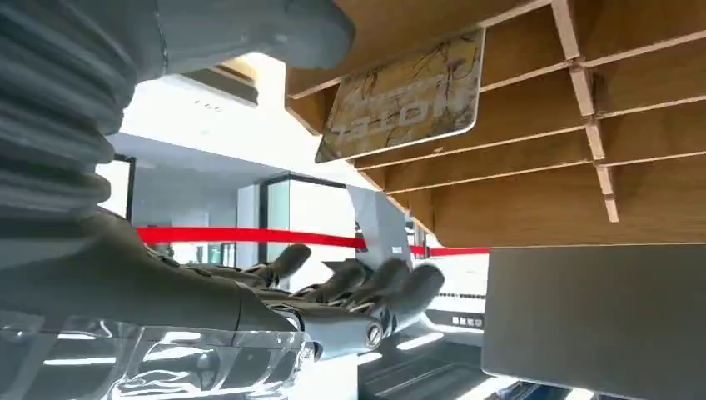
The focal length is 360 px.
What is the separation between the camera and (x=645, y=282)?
0.785 feet

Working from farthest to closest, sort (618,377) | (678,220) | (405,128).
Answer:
(618,377), (678,220), (405,128)

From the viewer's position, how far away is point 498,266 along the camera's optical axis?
0.31 metres

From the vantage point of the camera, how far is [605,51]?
0.341 ft

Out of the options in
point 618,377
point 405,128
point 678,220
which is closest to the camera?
point 405,128

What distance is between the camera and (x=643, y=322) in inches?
9.14

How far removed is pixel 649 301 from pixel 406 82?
9.41 inches

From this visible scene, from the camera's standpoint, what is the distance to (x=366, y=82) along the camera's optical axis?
0.13 metres

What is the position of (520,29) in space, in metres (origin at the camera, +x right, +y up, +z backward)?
(0.058, 0.060, -0.123)

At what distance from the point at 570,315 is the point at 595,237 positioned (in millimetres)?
105

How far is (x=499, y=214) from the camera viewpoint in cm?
21.9

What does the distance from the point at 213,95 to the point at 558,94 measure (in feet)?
0.75

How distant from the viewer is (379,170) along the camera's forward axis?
0.20 meters

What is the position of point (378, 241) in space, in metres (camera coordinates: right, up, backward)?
(0.109, -0.168, -1.582)

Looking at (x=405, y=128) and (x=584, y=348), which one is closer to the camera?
(x=405, y=128)

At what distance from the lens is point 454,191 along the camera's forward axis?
0.24m

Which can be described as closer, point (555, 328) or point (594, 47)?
point (594, 47)

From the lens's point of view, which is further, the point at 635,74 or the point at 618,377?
the point at 618,377

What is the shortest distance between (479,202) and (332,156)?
0.470 feet

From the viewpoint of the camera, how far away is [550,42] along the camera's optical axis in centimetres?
11.5

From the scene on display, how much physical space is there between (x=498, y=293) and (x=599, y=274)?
0.245 feet

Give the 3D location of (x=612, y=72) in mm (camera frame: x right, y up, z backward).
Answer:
(90, 45, -124)

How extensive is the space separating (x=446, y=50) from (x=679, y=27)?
60 mm
